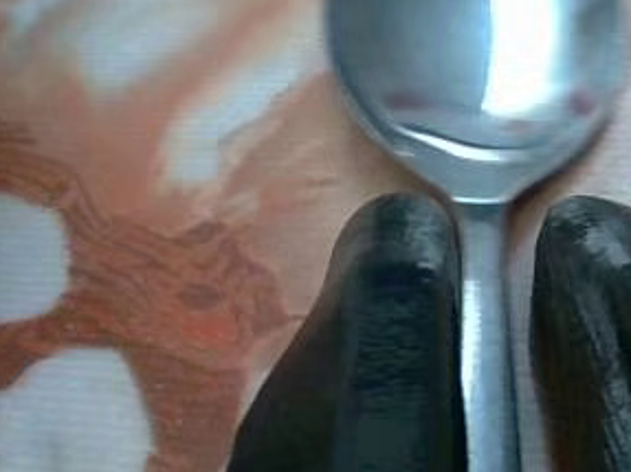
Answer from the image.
Measure how far the spot at column 319, row 1 and the spot at column 12, row 315 are from each other. I need it in millimetres. A rough figure will do.

About 63 millimeters

Is the spot at column 12, row 315 more in the foreground than the spot at column 102, row 73?

Yep

Estimate the real-world distance between the spot at column 557, row 174 and the spot at column 291, row 27. I need it in millimetres. A rough figure will do.

About 44 millimeters

Would you say the spot at column 625, row 53 lies more than 300 millimeters from where the camera is?

Nope

Find the real distance, not the image one, between the spot at column 629, row 145 and the spot at column 625, row 53. I need it in millimetres. A rough figure will do.

About 18 millimeters

Give me the depth of the spot at column 557, row 174. I need it in millimetres. A rough figure will do.

About 120 millimeters

How much distance separates the camera from the spot at column 629, row 145? I need it in millimetres. A rough figure will do.

About 116 millimeters

Estimate how far from the lens the spot at column 291, row 27 is. I need it in millimetres. A rough figure will do.

About 132 millimeters

